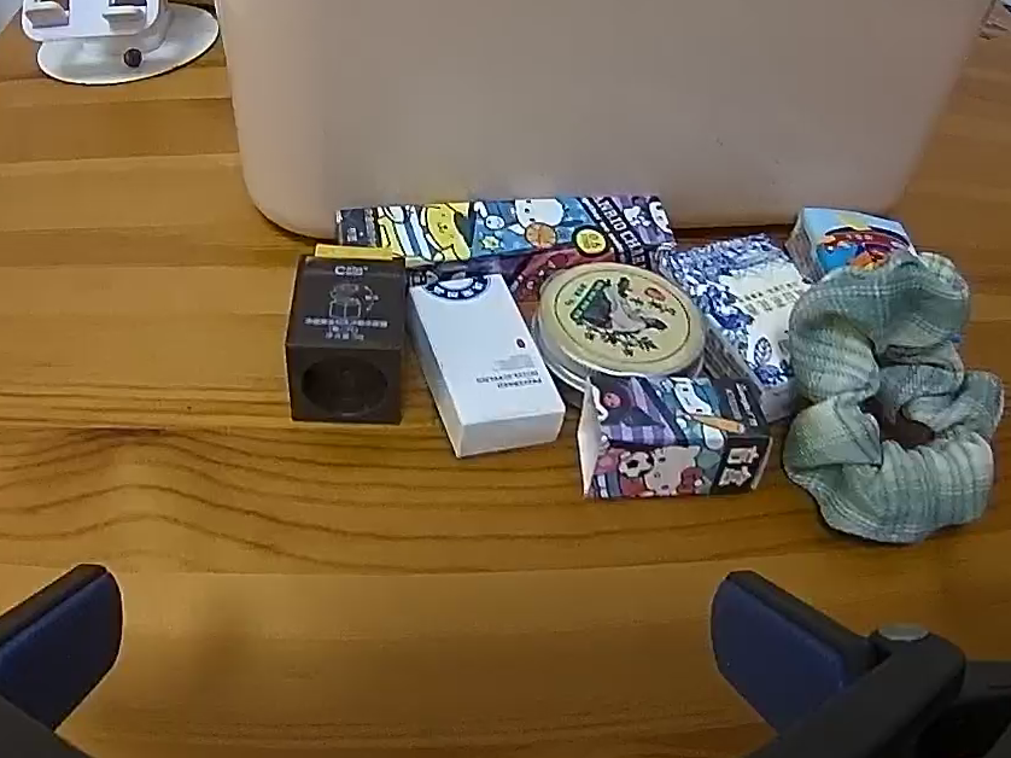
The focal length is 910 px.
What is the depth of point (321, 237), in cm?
30.8
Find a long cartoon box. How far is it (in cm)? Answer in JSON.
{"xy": [501, 226], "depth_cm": 29.0}
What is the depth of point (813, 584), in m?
0.229
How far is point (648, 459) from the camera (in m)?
0.238
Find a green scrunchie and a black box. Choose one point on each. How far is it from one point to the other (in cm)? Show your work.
Green scrunchie: at (890, 401), depth ≈ 25.0 cm
Black box: at (344, 359), depth ≈ 24.3 cm
Offset in the image plane ≈ 16.5 cm
Depth offset = 25.0 - 24.3 = 0.7 cm
Total distance = sqrt(offset in the image plane^2 + depth offset^2) = sqrt(16.5^2 + 0.7^2) = 16.5 cm
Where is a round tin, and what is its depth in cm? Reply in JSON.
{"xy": [619, 319], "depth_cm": 26.8}
